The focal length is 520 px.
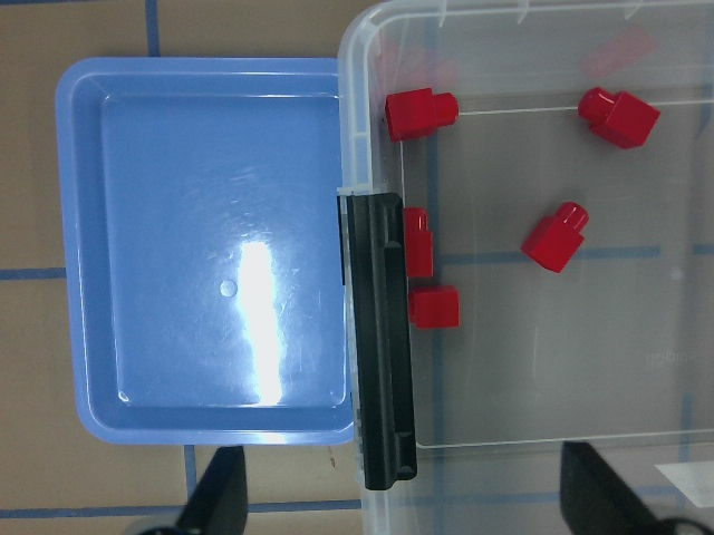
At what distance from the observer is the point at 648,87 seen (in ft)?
1.429

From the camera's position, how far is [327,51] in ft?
1.442

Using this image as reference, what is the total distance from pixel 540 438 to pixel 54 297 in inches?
18.38

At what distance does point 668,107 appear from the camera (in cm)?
44.2

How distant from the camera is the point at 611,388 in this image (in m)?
0.479

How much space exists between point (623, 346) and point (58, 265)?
1.696 feet

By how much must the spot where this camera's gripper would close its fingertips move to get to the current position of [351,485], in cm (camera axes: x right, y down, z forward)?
(-2.0, 15.0, 33.6)

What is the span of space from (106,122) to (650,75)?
456mm

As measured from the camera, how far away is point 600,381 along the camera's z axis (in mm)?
478

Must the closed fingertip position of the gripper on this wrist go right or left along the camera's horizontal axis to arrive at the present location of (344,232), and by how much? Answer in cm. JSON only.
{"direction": "left", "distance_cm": 2.1}

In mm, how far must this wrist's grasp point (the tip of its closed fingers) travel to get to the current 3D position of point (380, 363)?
139

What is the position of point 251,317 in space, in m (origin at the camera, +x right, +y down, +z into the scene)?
(-0.098, 0.043, 0.469)

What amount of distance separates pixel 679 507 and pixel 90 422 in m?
0.559

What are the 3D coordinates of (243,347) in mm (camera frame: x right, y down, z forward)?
(-106, 71, 474)

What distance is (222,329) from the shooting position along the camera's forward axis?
1.546ft

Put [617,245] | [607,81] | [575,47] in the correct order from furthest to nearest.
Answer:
[617,245], [607,81], [575,47]

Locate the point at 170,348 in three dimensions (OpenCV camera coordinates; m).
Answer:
(-0.174, 0.072, 0.474)

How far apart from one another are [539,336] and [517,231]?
9.9cm

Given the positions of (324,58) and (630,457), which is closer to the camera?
(324,58)

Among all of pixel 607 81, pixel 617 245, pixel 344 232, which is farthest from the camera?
pixel 617 245

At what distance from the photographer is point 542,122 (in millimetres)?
444

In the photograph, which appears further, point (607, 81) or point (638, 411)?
point (638, 411)

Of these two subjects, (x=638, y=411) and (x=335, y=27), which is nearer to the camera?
(x=335, y=27)

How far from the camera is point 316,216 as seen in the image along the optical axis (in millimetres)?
457

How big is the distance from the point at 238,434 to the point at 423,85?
0.337m

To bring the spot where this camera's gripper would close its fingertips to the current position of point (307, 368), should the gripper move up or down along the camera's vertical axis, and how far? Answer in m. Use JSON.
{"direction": "down", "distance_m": 0.034}

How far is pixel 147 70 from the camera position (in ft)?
1.365
